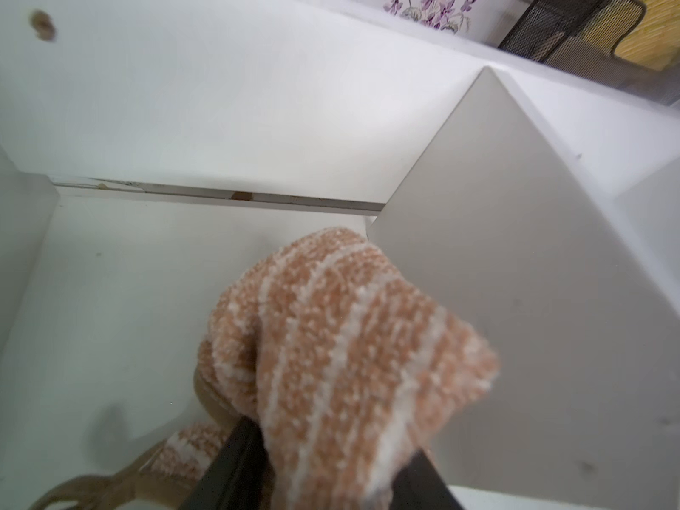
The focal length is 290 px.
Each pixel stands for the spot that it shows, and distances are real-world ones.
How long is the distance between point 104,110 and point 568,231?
0.17 meters

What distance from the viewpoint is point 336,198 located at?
0.533ft

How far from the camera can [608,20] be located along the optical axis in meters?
0.32

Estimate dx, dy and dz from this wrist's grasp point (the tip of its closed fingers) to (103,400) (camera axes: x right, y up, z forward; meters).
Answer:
(-0.088, -0.005, 0.013)

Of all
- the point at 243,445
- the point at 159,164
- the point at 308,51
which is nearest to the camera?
the point at 243,445

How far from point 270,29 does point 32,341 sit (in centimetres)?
14.2

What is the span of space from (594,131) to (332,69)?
0.15m

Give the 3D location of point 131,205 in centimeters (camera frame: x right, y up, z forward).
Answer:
(-11.0, 2.5, 14.4)

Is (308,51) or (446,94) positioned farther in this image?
(446,94)

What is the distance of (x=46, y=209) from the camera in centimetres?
11.9

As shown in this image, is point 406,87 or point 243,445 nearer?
point 243,445

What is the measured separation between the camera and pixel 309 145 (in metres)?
0.13

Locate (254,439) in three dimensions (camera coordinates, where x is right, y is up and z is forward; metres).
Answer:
(-0.023, -0.045, 0.074)

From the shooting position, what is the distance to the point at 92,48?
3.19 inches

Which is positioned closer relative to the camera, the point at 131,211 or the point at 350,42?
the point at 350,42

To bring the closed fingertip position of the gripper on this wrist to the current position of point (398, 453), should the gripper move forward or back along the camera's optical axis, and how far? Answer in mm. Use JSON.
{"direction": "back", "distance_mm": 36}

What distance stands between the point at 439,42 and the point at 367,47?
0.03m

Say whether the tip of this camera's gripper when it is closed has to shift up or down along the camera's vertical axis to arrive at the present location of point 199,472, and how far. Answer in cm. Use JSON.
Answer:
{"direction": "down", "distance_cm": 2.3}

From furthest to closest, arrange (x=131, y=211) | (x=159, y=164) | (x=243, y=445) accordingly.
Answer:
(x=131, y=211)
(x=159, y=164)
(x=243, y=445)

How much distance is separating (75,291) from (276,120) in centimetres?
11.2

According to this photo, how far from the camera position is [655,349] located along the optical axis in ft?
0.28

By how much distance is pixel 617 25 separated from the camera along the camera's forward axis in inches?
12.33

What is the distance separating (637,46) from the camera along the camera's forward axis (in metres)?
0.38

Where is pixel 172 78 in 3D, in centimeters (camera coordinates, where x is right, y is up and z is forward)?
(-5.7, 5.6, 9.3)

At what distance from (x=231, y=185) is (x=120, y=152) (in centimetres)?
4.5

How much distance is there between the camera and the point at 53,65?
3.20 inches

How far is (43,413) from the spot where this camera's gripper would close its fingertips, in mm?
105
